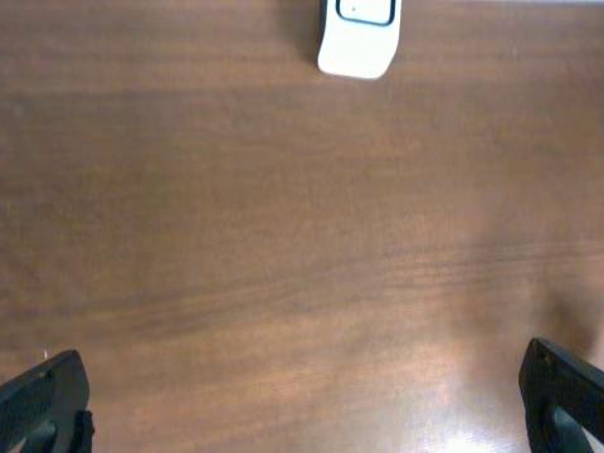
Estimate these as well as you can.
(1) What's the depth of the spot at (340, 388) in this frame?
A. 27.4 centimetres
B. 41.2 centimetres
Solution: B
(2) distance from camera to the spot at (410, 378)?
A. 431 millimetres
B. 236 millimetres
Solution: A
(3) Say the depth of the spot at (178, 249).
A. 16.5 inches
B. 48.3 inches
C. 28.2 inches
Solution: A
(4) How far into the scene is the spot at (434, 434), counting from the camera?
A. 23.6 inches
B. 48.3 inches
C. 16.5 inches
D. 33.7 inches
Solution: C
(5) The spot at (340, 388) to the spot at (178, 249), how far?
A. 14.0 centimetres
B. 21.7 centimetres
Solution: B
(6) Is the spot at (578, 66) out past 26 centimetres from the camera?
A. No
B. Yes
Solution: B
